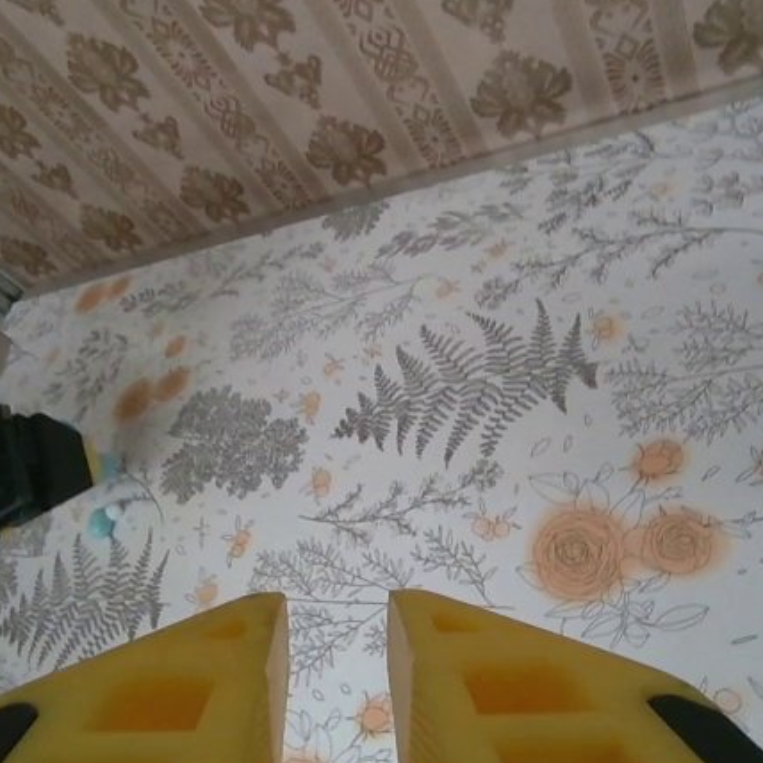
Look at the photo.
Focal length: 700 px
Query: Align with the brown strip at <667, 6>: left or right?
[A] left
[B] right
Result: [B] right
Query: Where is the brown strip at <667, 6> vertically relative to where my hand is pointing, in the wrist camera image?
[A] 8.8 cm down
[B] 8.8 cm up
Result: [B] 8.8 cm up
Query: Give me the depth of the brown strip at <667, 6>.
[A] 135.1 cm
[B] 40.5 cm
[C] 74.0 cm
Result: [B] 40.5 cm
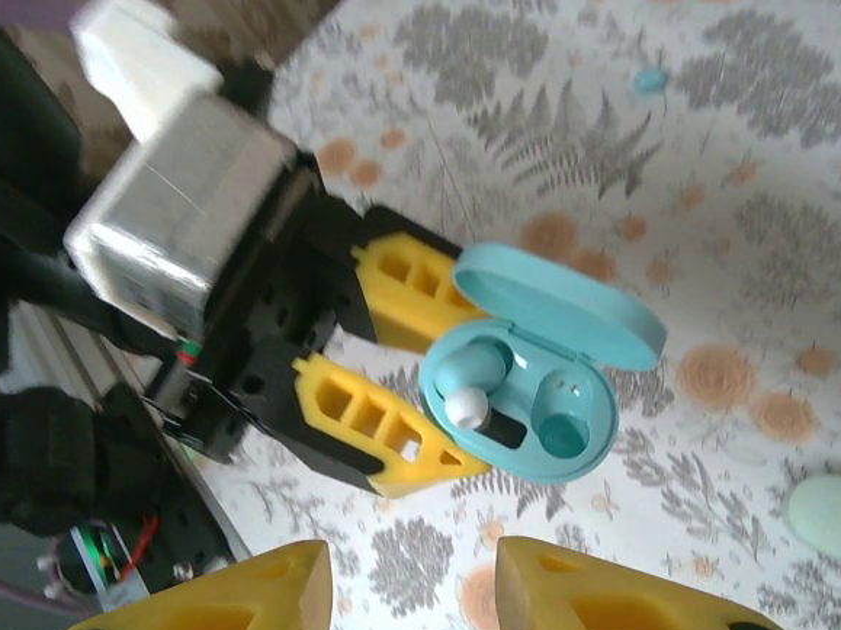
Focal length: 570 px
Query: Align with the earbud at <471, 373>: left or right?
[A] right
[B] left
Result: [A] right
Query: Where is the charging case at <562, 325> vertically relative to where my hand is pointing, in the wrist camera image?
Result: 1.3 cm up
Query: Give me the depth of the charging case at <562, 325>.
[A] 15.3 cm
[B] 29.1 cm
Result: [A] 15.3 cm
